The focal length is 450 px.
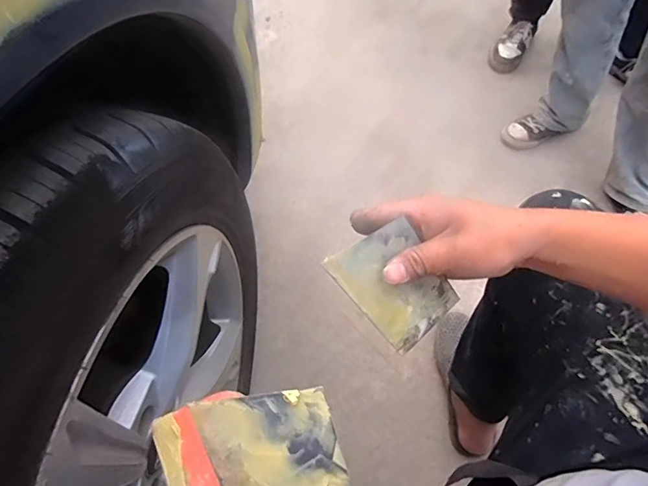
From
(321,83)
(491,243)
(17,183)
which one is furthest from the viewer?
(321,83)

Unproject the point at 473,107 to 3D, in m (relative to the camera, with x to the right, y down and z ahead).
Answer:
(0.471, -0.426, 1.423)

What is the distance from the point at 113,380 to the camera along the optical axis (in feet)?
1.81

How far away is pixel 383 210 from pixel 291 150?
0.98m

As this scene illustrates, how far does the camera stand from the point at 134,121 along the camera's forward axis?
1.242ft

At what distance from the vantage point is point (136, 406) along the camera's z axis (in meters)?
0.47

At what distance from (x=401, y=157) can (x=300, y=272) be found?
486 millimetres

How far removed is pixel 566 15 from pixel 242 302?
1042 mm

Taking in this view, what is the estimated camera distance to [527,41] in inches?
62.72

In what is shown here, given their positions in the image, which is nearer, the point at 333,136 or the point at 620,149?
the point at 620,149

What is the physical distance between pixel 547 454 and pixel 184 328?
0.43 m

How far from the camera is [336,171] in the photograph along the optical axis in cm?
126.5

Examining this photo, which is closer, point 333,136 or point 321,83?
point 333,136

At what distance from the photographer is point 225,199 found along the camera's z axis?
53.9cm

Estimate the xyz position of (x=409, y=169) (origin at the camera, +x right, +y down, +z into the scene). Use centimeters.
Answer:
(24.4, -21.0, 129.2)

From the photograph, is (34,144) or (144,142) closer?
(34,144)

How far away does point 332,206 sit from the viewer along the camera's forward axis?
3.909ft

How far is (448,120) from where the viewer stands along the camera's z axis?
1.39 meters

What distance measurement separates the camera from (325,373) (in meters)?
0.95

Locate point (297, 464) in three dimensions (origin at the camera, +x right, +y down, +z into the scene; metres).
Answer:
(-0.016, 0.136, 0.277)

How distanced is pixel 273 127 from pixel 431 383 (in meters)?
0.86

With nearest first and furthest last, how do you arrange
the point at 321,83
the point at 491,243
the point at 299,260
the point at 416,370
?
the point at 491,243 < the point at 416,370 < the point at 299,260 < the point at 321,83

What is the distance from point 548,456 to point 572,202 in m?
0.29
